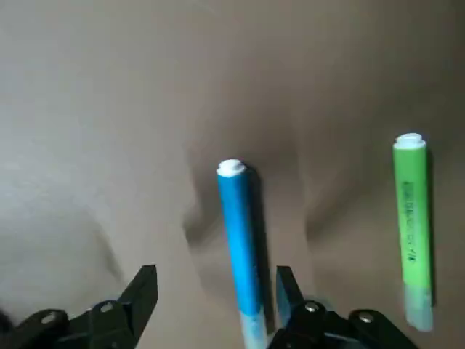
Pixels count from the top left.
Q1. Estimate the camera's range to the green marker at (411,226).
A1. about 0.164 meters

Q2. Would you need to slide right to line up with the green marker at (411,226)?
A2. yes

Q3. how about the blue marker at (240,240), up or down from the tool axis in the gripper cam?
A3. up

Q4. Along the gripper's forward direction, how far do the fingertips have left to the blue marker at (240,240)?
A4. about 0.007 meters

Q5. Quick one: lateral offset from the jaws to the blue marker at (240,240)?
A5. right 0.013 meters

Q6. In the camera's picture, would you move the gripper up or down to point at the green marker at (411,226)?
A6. up

